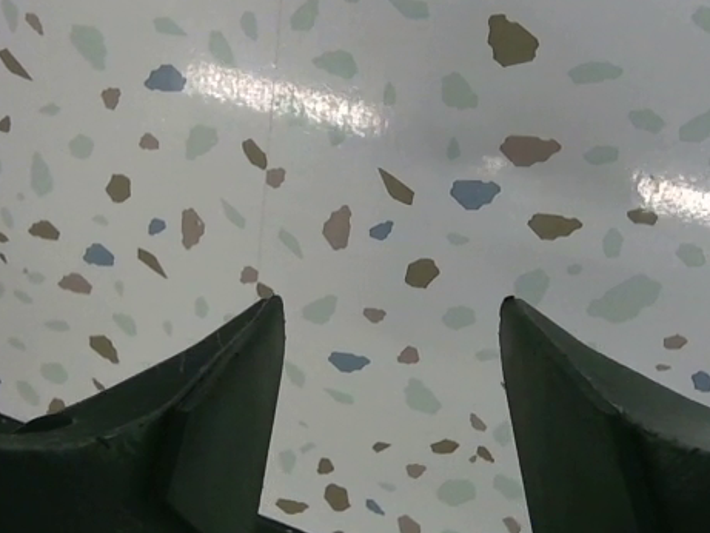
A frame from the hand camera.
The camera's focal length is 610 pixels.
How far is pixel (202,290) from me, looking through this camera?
0.295 meters
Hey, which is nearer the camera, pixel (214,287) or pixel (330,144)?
pixel (330,144)
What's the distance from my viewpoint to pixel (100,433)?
0.069 meters
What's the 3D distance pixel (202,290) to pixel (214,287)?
0.008 meters
